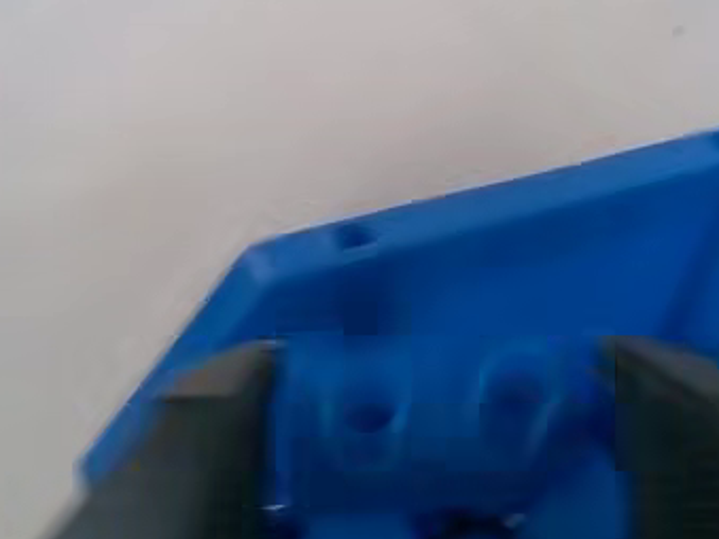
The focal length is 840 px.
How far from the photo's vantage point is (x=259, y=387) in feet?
0.288

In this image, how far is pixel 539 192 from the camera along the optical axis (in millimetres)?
156

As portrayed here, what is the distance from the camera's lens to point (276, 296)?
13.9cm

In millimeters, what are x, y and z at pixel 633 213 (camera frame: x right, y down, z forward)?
(55, -11, 166)

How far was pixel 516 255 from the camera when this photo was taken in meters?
0.157

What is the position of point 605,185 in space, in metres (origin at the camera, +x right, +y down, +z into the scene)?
(0.047, -0.016, 0.160)

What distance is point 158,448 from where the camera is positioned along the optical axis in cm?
7.4

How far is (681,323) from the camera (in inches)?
7.97

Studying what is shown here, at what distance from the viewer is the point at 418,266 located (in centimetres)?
14.8

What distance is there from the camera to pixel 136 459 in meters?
0.073

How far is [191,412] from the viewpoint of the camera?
0.263 feet
